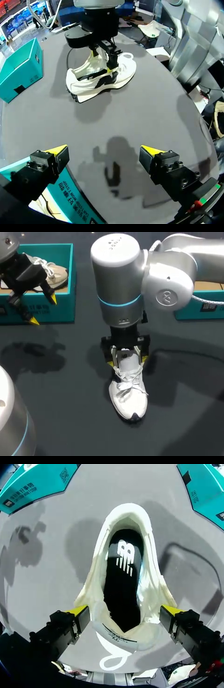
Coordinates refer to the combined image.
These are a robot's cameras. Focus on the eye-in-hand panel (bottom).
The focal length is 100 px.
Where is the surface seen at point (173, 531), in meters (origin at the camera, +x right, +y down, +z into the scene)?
(0.149, -0.108, 0.190)

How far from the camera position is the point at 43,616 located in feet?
0.74

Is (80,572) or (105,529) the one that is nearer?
(105,529)

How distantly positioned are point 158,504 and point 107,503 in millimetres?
131

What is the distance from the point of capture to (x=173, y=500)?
17.8 centimetres

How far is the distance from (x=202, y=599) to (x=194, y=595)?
0.169ft

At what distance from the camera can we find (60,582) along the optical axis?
212mm

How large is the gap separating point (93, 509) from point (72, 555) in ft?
0.39

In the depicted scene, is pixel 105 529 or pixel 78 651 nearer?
pixel 105 529

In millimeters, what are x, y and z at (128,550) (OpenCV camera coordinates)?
(28, -42, 158)

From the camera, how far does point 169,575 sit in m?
0.20

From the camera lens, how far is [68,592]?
0.21m

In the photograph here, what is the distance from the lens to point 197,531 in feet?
0.61

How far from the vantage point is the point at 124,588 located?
0.548 ft

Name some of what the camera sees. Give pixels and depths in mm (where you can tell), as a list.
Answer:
- black insole (124, 576): 165 mm
- raised tongue (113, 633)
- shoe (155, 588): 116 mm

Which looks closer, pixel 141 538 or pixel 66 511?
pixel 141 538

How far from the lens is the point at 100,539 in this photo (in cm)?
11.7

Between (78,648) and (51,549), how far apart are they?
0.29m
